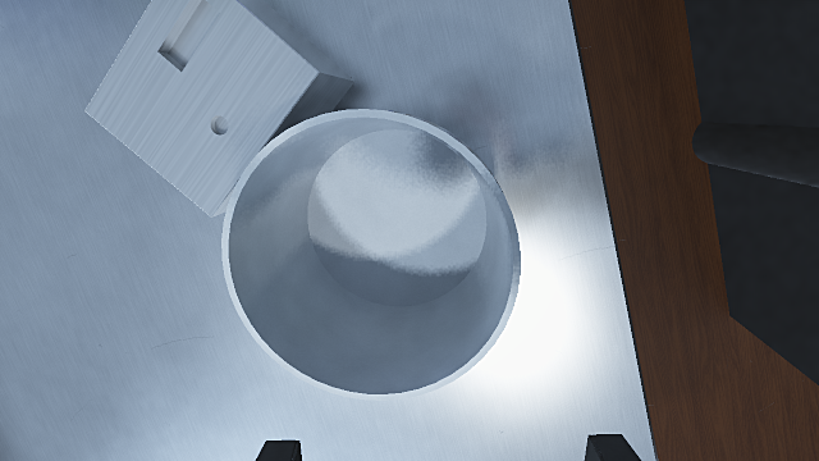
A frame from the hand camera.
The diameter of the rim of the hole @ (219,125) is 8 mm.
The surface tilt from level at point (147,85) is 0°.
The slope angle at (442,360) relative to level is 89°.
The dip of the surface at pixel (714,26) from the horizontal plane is 90°.
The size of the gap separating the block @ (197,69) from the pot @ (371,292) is 6 mm.
